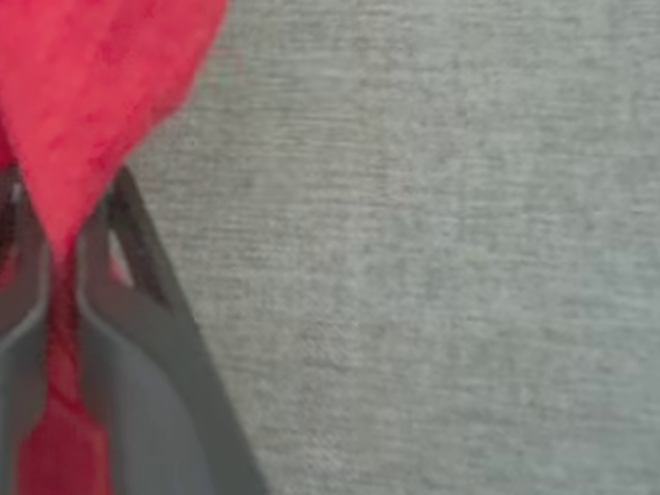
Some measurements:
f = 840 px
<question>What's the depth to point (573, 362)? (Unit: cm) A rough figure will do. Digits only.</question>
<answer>15</answer>
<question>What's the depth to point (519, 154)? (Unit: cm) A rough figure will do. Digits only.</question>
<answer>16</answer>
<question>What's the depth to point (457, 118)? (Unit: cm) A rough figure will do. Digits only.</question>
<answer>16</answer>
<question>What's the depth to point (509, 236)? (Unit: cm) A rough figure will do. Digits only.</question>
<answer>15</answer>
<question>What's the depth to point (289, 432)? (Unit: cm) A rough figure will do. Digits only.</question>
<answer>14</answer>
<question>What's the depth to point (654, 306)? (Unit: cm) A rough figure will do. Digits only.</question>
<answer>15</answer>
